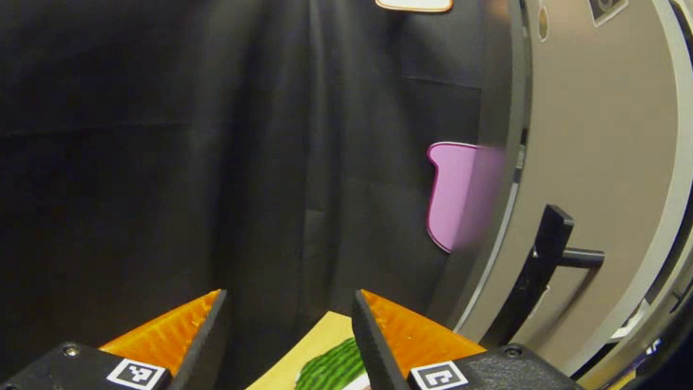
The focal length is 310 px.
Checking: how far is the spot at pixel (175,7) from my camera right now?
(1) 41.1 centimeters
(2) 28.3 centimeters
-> (2)
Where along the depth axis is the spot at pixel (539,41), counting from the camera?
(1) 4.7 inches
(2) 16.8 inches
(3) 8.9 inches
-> (3)
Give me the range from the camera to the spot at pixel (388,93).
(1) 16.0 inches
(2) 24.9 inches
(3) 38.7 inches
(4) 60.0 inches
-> (2)
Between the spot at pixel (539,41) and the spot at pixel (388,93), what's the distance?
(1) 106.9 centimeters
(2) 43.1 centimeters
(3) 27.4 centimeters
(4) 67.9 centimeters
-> (2)
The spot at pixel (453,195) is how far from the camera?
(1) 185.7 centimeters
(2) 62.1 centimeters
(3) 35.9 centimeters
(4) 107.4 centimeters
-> (2)
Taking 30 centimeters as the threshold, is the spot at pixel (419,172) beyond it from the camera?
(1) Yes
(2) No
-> (1)
